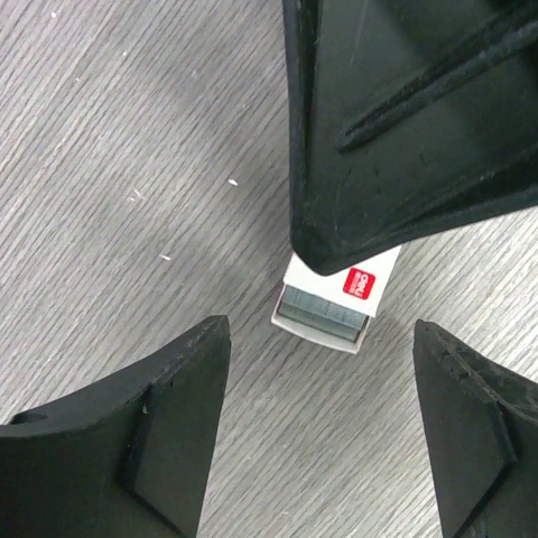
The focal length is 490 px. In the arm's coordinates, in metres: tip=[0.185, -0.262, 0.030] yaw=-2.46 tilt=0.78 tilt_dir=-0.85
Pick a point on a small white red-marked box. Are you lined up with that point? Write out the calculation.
Small white red-marked box: pixel (326, 305)
Where the gripper would land, going straight down: (318, 327)
Error right in the image ~ 0.003 m
Error up in the image ~ 0.007 m
Image right, in the arm's axes = (cos(yaw), sin(yaw)) = (cos(-2.46), sin(-2.46)) = (-0.777, -0.630)
Image up, in the arm's axes = (-sin(yaw), cos(yaw)) = (0.630, -0.777)
Move = error right * image right + error up * image up = 0.003 * (-0.777, -0.630) + 0.007 * (0.630, -0.777) = (0.002, -0.007) m
Target = tip + move = (0.185, -0.262) + (0.002, -0.007) = (0.187, -0.269) m
Distance to move = sqrt(0.002**2 + (-0.007)**2) = 0.007 m
Lined up (within 0.02 m)? 0.007 < 0.02, so yes
